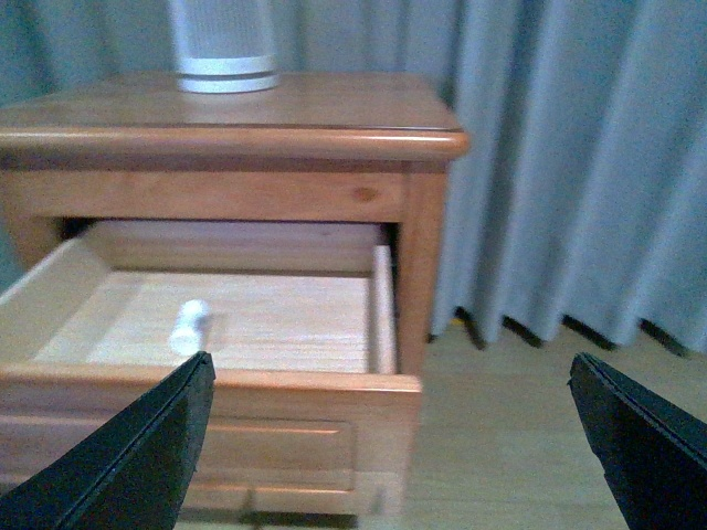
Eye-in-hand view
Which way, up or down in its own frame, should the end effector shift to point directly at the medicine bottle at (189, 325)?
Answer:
down
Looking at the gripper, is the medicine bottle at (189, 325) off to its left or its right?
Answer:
left
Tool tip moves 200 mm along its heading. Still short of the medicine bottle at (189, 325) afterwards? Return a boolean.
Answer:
true
